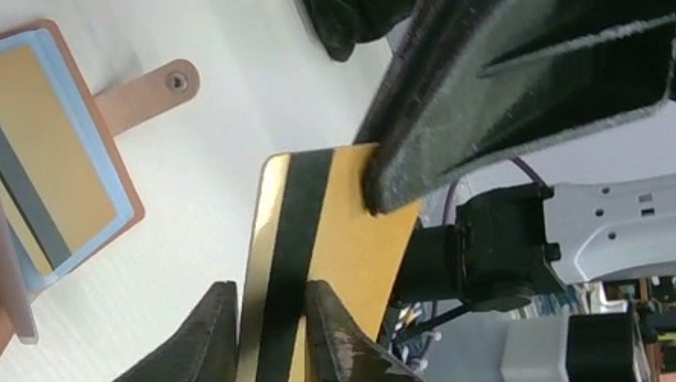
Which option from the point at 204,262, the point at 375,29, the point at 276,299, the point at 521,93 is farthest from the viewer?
the point at 375,29

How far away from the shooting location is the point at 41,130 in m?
0.27

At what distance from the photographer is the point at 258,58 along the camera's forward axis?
0.46 metres

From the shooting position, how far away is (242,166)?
1.376 ft

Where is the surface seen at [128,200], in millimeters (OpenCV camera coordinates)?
(-102, 4, 311)

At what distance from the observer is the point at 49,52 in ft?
0.93

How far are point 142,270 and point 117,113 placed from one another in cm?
8.0

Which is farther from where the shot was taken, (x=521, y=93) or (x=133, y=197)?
(x=133, y=197)

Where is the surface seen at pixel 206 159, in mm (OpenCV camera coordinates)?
(-79, -19, 387)

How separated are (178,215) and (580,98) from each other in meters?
0.24

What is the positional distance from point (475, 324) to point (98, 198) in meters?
0.59

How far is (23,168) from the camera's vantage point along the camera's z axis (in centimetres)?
25.5

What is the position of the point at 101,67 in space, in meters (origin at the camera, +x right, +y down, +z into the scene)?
(-0.119, -0.062, 0.321)

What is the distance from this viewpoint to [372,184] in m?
0.15

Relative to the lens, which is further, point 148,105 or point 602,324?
point 602,324

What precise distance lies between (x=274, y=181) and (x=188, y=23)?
0.962ft

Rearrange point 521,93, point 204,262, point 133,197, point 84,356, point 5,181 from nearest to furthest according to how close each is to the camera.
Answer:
point 521,93 → point 5,181 → point 84,356 → point 133,197 → point 204,262

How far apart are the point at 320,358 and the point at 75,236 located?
0.21 meters

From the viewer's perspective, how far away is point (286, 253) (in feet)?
0.45

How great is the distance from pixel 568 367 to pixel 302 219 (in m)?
0.77

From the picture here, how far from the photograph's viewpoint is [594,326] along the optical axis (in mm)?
845

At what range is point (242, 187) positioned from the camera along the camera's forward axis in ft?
1.36
